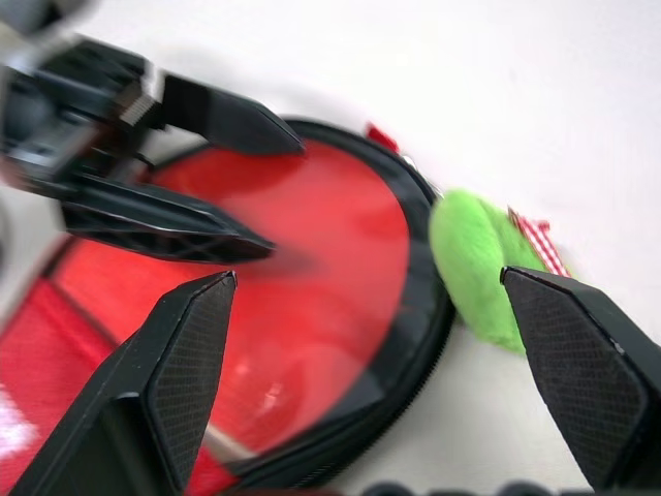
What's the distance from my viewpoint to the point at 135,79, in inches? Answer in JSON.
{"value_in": 6.6}
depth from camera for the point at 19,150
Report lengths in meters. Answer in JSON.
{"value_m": 0.137}
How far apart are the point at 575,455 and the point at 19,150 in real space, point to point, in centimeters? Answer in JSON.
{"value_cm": 18.1}
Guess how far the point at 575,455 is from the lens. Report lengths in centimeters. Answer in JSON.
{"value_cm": 7.3}
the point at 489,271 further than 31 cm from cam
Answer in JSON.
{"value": false}
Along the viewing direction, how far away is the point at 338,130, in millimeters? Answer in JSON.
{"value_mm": 228}
